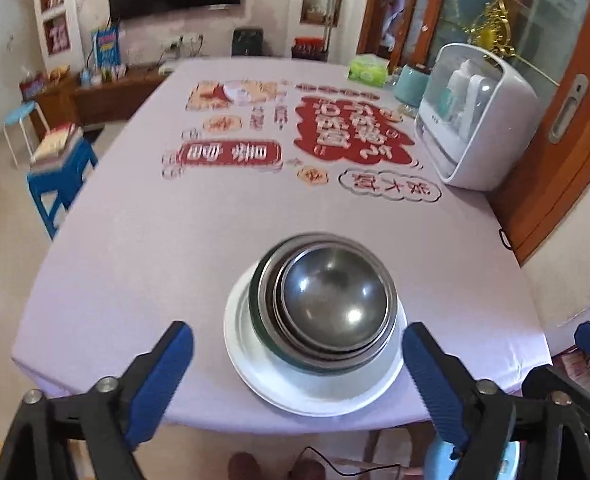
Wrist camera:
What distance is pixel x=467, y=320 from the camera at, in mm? around 384 millimeters
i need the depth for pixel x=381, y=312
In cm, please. around 28.8 centimeters
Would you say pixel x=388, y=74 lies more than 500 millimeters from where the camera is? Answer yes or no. yes
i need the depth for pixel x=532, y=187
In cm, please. around 43.8 centimeters
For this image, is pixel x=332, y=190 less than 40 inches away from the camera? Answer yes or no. yes
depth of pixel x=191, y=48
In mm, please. around 1877 millimeters
